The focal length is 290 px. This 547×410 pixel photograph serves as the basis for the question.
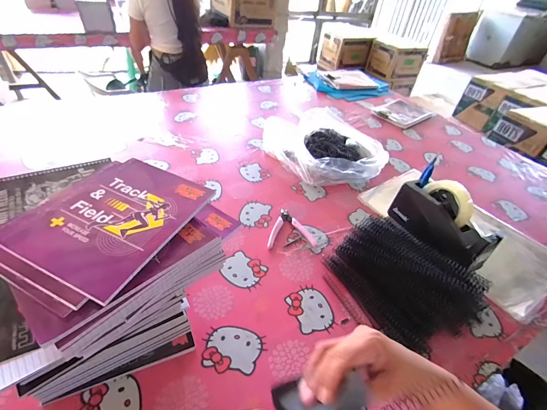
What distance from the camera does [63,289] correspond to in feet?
0.906

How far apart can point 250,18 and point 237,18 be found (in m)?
0.096

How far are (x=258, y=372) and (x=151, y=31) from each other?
5.363ft

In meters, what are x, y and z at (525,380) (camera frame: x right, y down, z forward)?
(0.824, 0.577, 0.966)

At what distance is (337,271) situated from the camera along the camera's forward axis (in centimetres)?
55.4

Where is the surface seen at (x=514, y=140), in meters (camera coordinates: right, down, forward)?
(1.290, -0.344, 1.625)

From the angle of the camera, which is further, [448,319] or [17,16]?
[17,16]

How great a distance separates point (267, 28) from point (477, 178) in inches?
68.48

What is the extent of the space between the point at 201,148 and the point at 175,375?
0.600 meters

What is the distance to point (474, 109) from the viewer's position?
2.166 metres

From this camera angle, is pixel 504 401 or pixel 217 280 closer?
pixel 217 280

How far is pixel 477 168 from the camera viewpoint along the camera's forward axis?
3.009ft

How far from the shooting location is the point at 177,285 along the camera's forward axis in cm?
35.8

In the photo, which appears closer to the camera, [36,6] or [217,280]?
[217,280]

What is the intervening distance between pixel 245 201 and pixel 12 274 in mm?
462

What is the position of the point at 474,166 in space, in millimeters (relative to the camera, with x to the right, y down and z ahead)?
(619, -116, 928)

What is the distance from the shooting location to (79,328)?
0.266m

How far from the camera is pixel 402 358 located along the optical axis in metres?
0.280

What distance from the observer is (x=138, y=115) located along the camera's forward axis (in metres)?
0.987

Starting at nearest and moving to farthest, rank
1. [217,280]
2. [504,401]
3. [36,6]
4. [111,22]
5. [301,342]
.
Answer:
[301,342]
[217,280]
[504,401]
[111,22]
[36,6]

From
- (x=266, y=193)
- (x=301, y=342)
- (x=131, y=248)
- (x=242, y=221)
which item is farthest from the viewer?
(x=266, y=193)

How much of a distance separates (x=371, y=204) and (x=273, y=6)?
5.942ft

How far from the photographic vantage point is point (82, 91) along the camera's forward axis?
2100 mm
